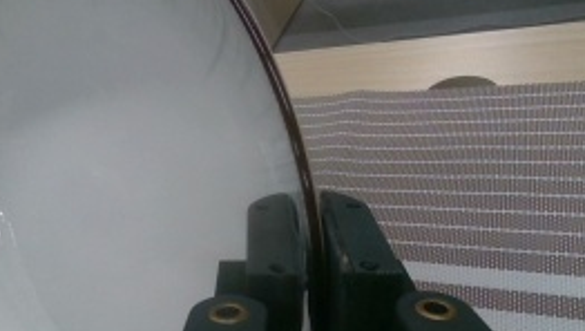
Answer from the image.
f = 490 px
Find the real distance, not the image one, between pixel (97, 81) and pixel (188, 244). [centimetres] 6.1
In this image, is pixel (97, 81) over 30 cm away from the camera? No.
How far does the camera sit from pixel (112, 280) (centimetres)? 16.8
